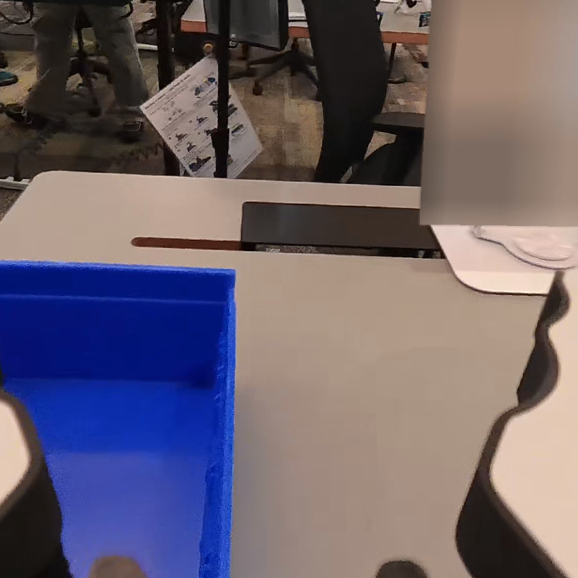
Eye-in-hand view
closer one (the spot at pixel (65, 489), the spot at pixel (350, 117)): The spot at pixel (65, 489)
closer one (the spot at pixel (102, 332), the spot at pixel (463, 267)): The spot at pixel (102, 332)
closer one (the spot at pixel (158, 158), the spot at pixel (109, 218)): The spot at pixel (109, 218)
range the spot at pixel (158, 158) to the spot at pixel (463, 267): 2.21 m
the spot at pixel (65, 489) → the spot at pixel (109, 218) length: 0.36 m
